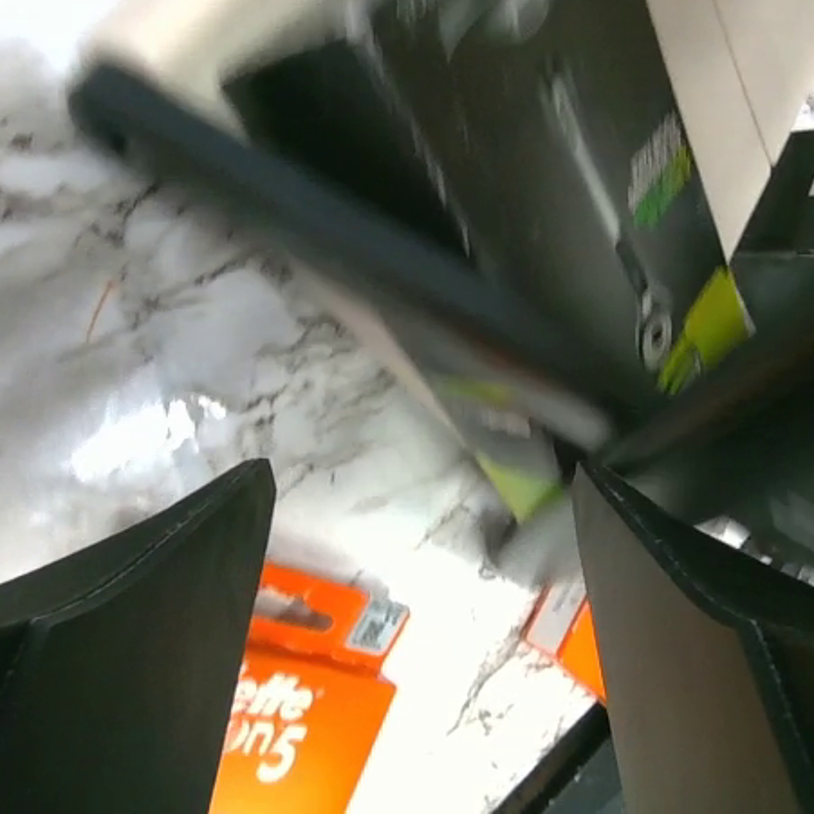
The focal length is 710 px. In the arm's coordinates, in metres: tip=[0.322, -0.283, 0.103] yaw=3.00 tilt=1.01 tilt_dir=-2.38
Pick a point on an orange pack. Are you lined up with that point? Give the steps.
Orange pack: at (313, 695)
Where the gripper would land if lowered vertically: (228, 422)
Error right in the image ~ 0.012 m
Error up in the image ~ -0.086 m
Image right, in the arm's axes = (cos(yaw), sin(yaw)) = (cos(3.00), sin(3.00)) = (-0.990, 0.141)
Image up, in the arm's axes = (-sin(yaw), cos(yaw)) = (-0.141, -0.990)
Move = error right * image right + error up * image up = 0.012 * (-0.990, 0.141) + (-0.086) * (-0.141, -0.990) = (0.000, 0.087) m
Goal = tip + move = (0.322, -0.283) + (0.000, 0.087) = (0.322, -0.196) m
Distance to move = sqrt(0.000**2 + 0.087**2) = 0.087 m
Lined up (within 0.02 m)? 0.087 >= 0.02, so no
